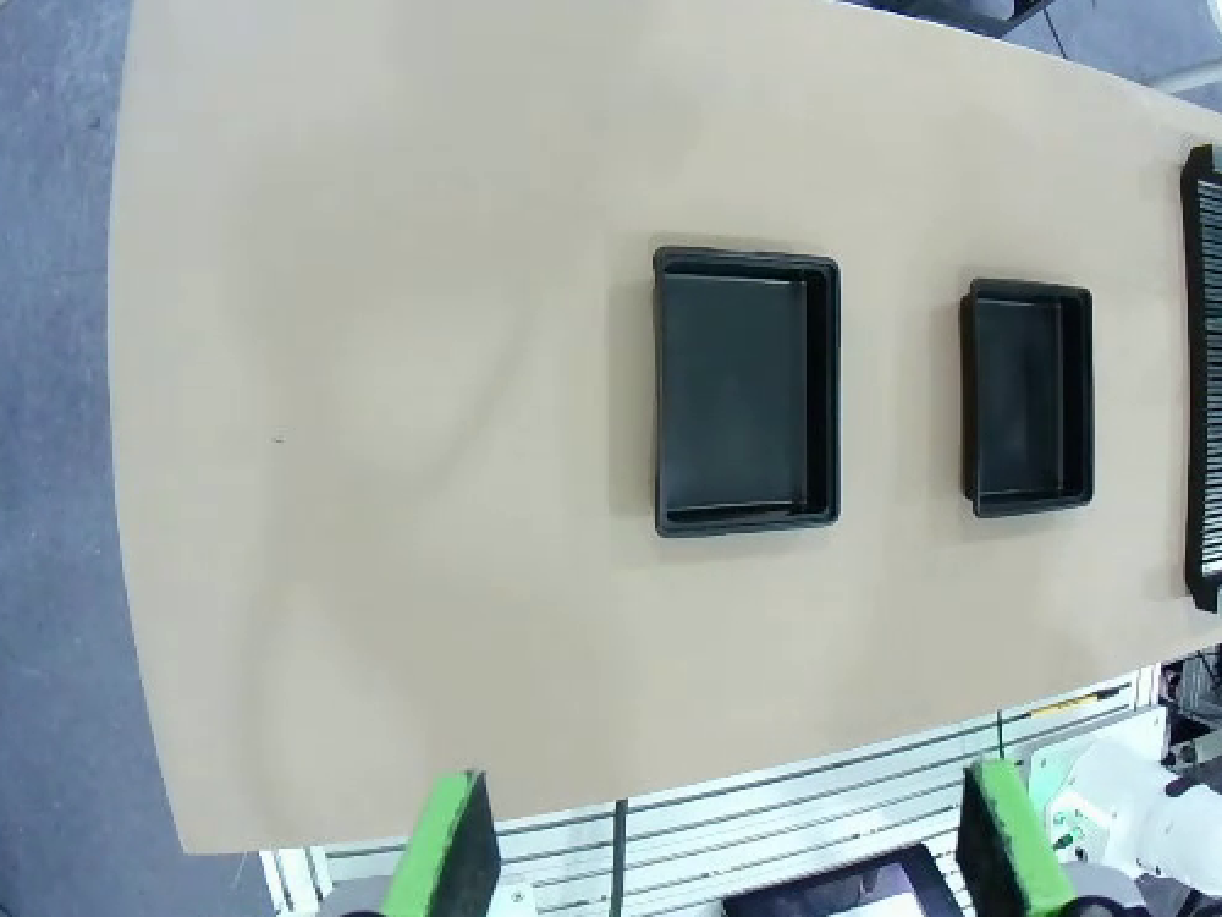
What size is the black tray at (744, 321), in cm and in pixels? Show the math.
Real span ~ 18.7 cm
Opposite edges: (746, 255), (746, 529)
Span in the image = 529 - 255 = 274 px
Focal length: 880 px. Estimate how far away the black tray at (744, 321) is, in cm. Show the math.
Distance = focal length * real span / span in the image = 880 * 18.7 / 274 = 60.1 cm
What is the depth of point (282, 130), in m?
0.465
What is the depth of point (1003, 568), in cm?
73.8
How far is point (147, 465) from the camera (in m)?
0.462
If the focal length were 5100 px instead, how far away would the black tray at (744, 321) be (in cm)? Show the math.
Distance = focal length * real span / span in the image = 5100 * 18.7 / 274 = 348.1 cm
